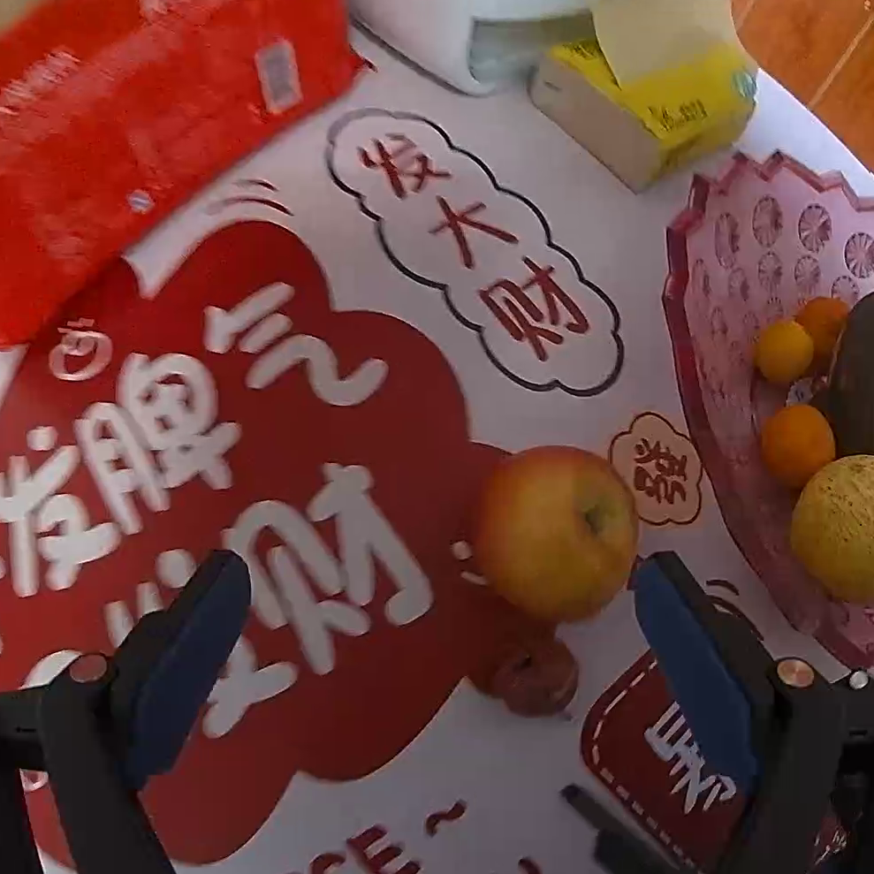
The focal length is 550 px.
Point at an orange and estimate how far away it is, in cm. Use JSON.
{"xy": [800, 445], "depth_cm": 21.4}
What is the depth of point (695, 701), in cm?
7.9
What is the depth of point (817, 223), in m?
0.255
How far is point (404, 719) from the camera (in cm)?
19.9
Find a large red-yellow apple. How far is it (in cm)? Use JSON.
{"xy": [554, 537], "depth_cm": 17.2}
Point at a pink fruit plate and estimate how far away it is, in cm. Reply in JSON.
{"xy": [765, 238], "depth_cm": 25.5}
